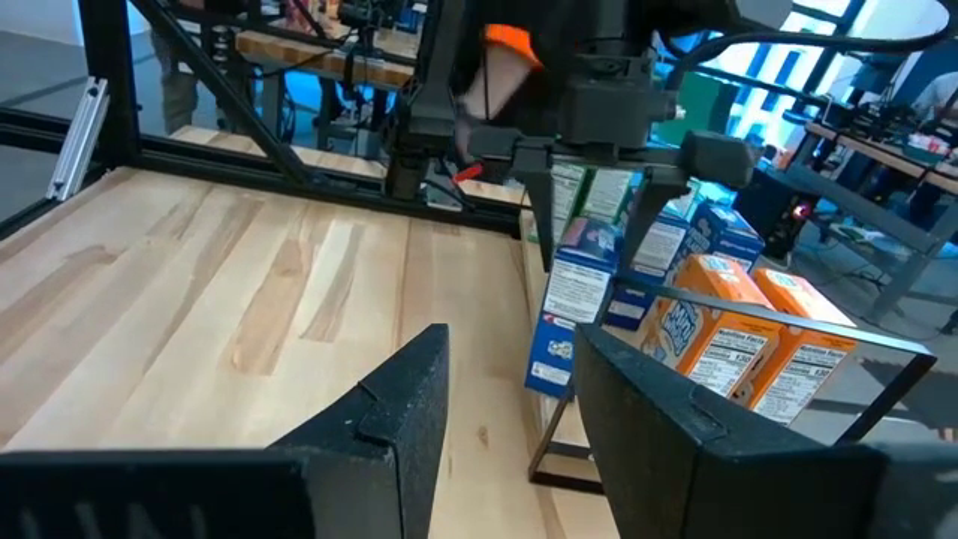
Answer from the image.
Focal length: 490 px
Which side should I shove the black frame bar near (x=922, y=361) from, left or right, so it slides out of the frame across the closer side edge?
left
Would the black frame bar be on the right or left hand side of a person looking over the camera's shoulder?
right
